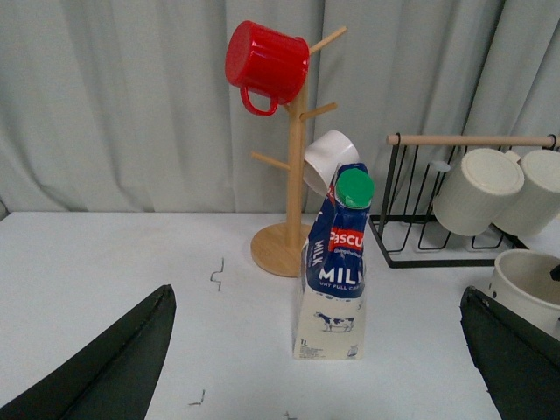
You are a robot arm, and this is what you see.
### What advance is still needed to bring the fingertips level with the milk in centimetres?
Approx. 16.7 cm.

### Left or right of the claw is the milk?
Confirmed: right.

